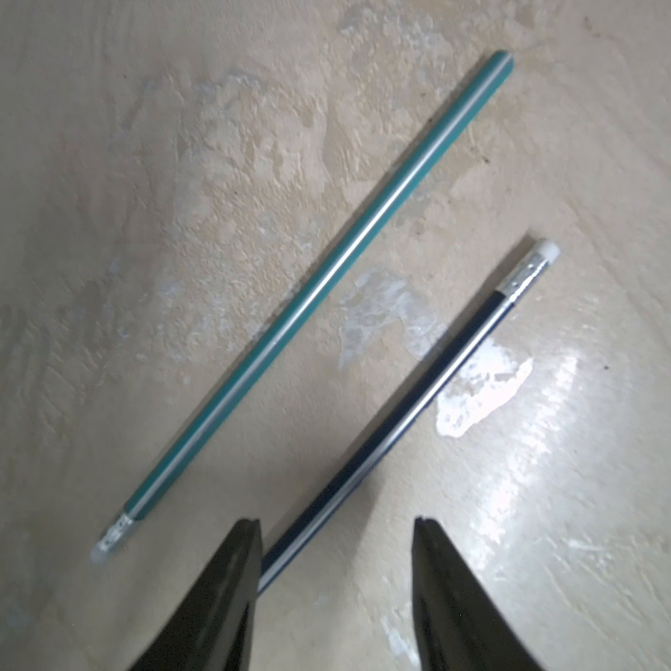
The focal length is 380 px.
Relative to the end effector, the black pencil at pixel (406, 418) falls on the right.
The lateral move that lines the hand up with the teal pencil at pixel (313, 297) is 0.9 cm to the left.
To be level with the black pencil at pixel (406, 418), the gripper must still advance 2.2 cm.
In the camera picture, the jaws need to travel toward the teal pencil at pixel (313, 297) by going up.
The depth at the teal pencil at pixel (313, 297) is 10.7 cm.
